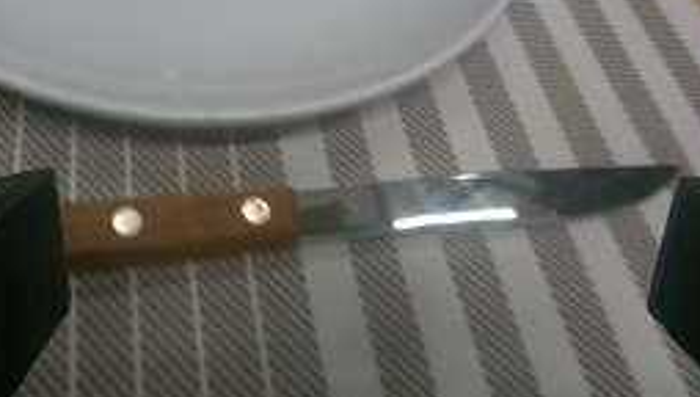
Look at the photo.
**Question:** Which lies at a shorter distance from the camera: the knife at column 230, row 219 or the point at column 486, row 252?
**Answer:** Pretty sure it's the knife at column 230, row 219.

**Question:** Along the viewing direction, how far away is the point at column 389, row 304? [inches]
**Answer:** I'd estimate 5.3 in.

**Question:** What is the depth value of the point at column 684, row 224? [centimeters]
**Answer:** Around 8.8 cm.

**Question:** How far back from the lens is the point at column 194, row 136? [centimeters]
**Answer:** Looks like 14.6 cm.

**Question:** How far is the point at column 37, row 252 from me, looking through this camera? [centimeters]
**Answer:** Depth: 7.8 cm.

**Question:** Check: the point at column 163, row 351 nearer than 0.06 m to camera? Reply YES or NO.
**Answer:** NO

